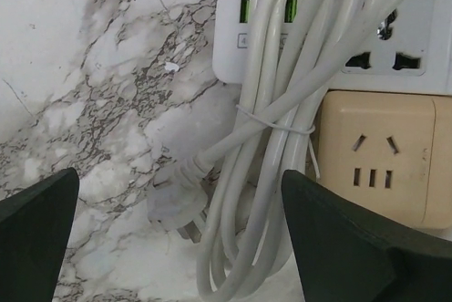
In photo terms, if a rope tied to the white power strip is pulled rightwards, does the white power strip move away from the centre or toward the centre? away from the centre
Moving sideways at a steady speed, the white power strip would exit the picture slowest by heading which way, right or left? left
